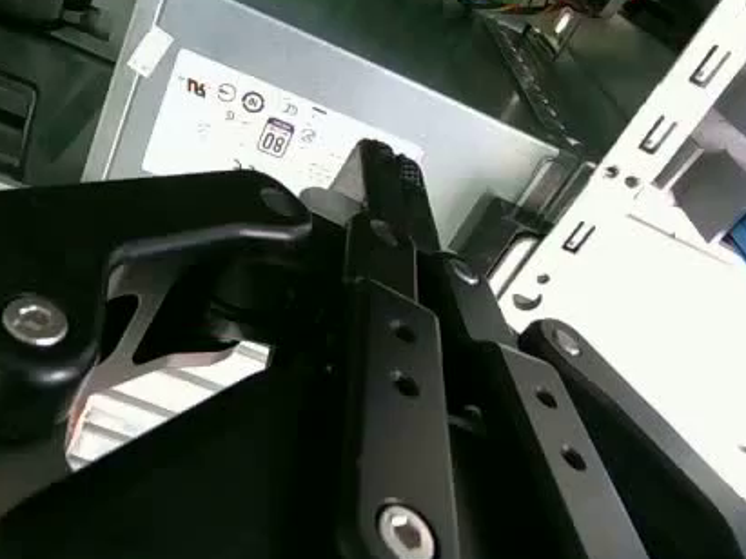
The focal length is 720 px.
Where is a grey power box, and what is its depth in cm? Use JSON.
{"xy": [276, 49], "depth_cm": 20.5}
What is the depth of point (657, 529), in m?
0.092
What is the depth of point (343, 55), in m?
0.205
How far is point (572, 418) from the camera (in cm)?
9.0
